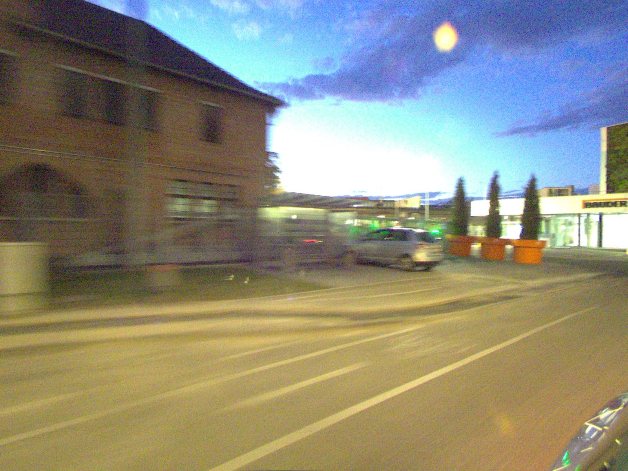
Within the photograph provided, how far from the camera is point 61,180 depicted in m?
11.5

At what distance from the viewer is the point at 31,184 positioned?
36.0 ft

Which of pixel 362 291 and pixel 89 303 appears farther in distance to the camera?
pixel 362 291

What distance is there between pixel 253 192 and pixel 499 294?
10.2 m

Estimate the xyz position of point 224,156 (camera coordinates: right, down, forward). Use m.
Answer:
(-3.63, -3.09, 15.49)

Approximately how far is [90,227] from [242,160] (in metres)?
6.49

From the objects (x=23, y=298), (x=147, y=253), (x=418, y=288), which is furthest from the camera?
(x=147, y=253)

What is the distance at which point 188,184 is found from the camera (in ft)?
48.2

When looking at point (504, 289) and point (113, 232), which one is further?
point (113, 232)

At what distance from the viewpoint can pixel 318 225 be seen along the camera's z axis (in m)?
17.8

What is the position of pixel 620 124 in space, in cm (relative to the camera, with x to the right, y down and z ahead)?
(3932, -1377, 5329)

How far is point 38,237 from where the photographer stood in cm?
1107

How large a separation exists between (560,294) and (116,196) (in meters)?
13.4

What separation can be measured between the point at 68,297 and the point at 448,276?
11.4m

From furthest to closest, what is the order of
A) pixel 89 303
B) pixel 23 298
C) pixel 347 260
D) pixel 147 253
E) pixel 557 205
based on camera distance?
pixel 557 205 → pixel 347 260 → pixel 147 253 → pixel 89 303 → pixel 23 298

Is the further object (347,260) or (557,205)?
(557,205)

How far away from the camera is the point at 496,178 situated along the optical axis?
2326 centimetres

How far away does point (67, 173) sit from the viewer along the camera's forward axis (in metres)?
11.5

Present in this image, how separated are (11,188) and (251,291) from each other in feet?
25.8

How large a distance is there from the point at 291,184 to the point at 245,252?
42.8 feet

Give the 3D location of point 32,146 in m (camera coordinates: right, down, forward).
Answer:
(-8.25, -2.50, 10.81)

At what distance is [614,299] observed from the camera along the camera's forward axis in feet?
32.4

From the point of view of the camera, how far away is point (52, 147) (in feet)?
36.7
